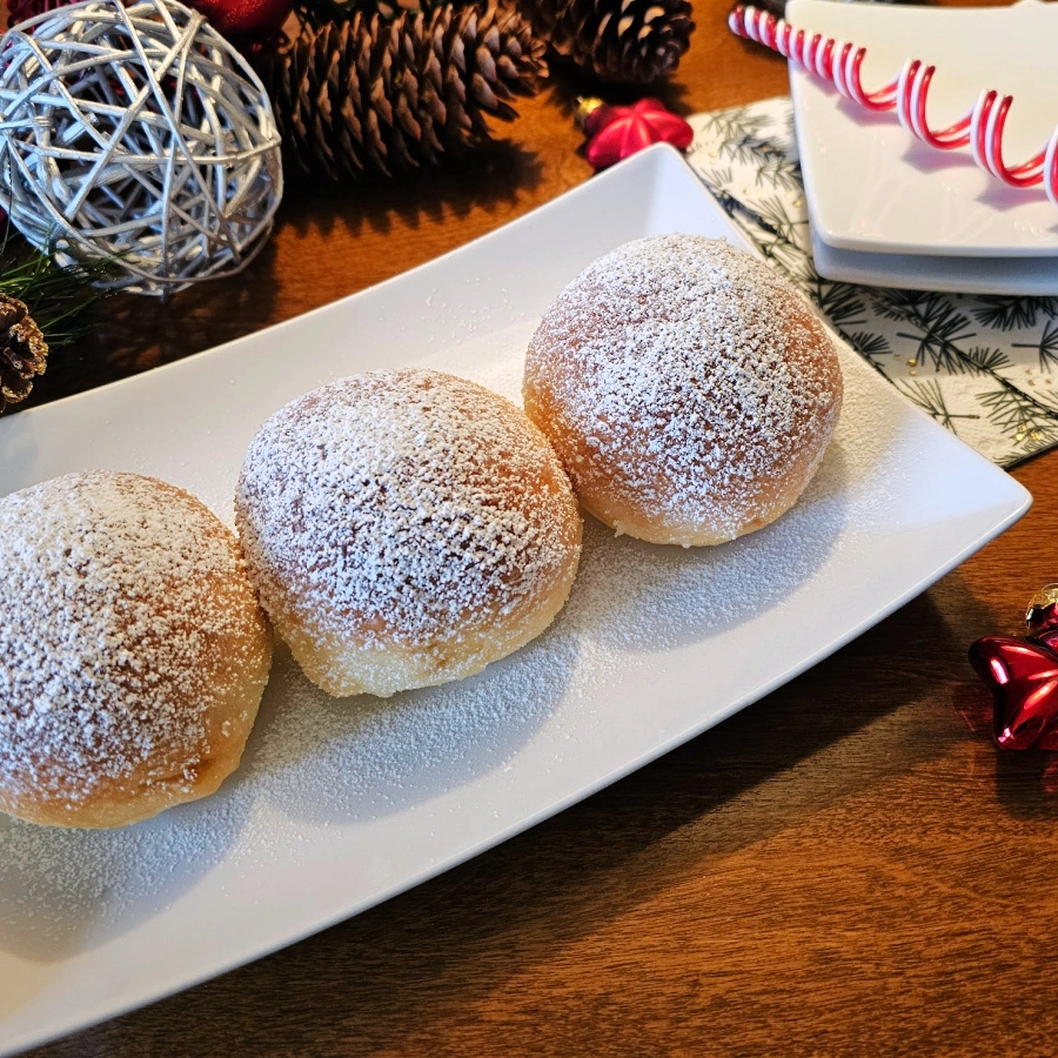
how wide is the round donut at (404, 529), more than 4 centimetres? Return a boolean.
True
farther from camera: the glittery red ornament at (630, 129) or the round donut at (404, 529)?
The glittery red ornament
